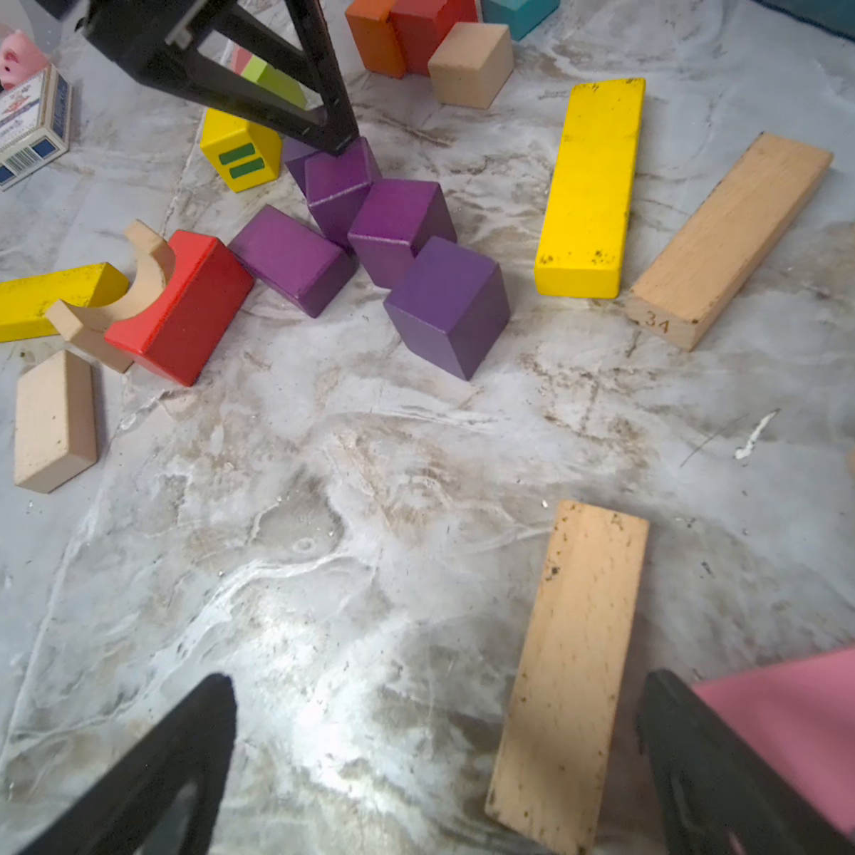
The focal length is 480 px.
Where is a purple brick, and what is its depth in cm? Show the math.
Position in the image: (447, 307)
Edge pixels: (406, 275), (498, 336)
Span in the image = √((498 - 406)² + (336 - 275)²) = 110 px
True span ≈ 3.8 cm
Distance from the camera = focal length · true span / span in the image = 480 · 3.8 / 110 = 16.6 cm
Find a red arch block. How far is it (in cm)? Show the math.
Position in the image: (172, 336)
Edge pixels: (144, 365), (224, 245)
Span in the image = √((224 - 144)² + (365 - 245)²) = 144 px
True span ≈ 5.9 cm
Distance from the camera = focal length · true span / span in the image = 480 · 5.9 / 144 = 19.7 cm
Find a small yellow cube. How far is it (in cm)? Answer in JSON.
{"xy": [243, 149], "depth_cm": 24.4}
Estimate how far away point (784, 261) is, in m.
0.160
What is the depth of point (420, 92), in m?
0.252
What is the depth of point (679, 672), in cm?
12.5
